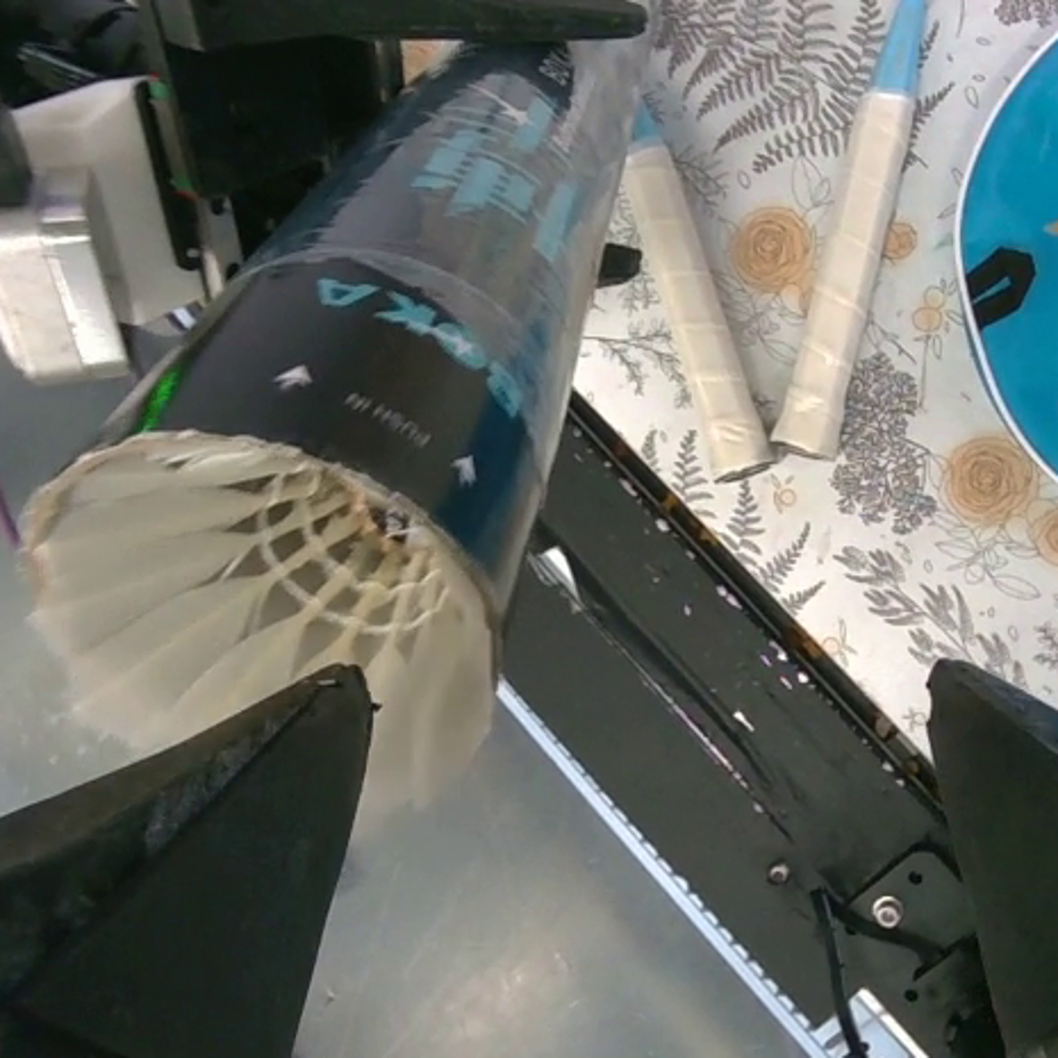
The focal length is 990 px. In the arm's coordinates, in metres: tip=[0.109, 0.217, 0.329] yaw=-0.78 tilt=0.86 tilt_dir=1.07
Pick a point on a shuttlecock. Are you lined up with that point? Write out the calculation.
Shuttlecock: pixel (235, 567)
Going straight down, the gripper lands at: (866, 558)
Gap right in the picture ≈ -0.063 m
Gap up in the picture ≈ 0.017 m
Picture right, in the arm's axes = (cos(yaw), sin(yaw)) = (cos(-0.78), sin(-0.78)) = (0.711, -0.703)
Picture up, in the arm's axes = (-sin(yaw), cos(yaw)) = (0.703, 0.711)
Move = gap right × picture right + gap up × picture up = -0.063 × (0.711, -0.703) + 0.017 × (0.703, 0.711) = (-0.033, 0.056) m
Goal = tip + move = (0.109, 0.217) + (-0.033, 0.056) = (0.076, 0.273) m
Distance to move = √((-0.033)² + 0.056²) = 0.065 m
Lined up (within 0.02 m)? 0.065 ≥ 0.02, so no
